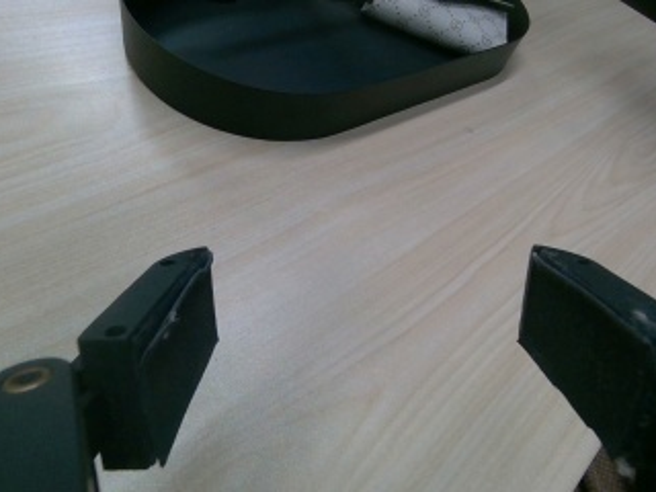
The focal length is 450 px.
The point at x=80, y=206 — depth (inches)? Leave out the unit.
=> 6.9
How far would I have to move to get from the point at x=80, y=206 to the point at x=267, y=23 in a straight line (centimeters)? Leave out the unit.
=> 17.5
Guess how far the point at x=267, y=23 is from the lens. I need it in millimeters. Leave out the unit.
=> 281
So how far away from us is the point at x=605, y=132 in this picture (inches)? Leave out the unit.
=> 12.5
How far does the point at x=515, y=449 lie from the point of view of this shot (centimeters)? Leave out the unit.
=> 16.5
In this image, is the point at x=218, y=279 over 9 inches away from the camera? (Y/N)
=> N.
